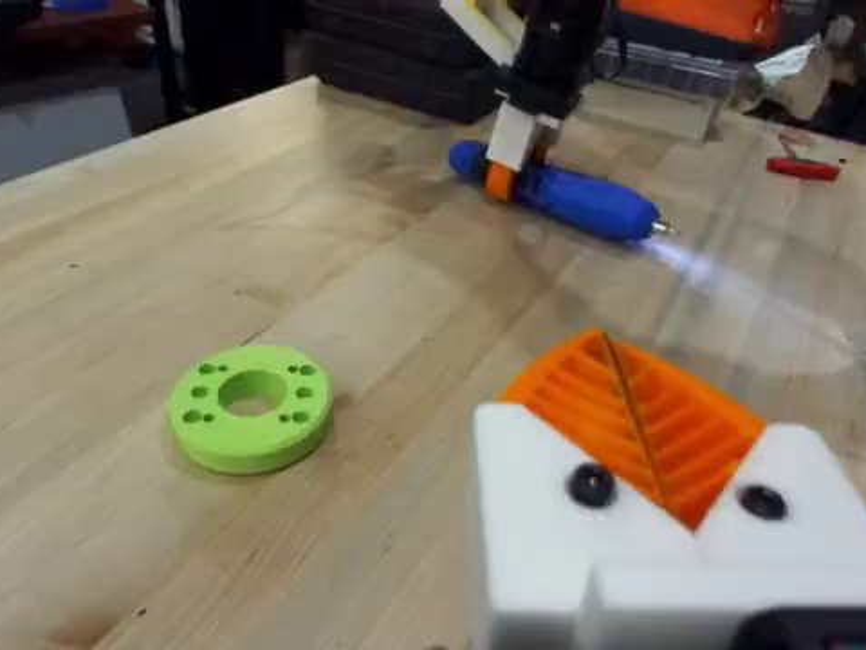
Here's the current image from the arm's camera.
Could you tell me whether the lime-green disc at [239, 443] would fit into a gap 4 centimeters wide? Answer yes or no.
no
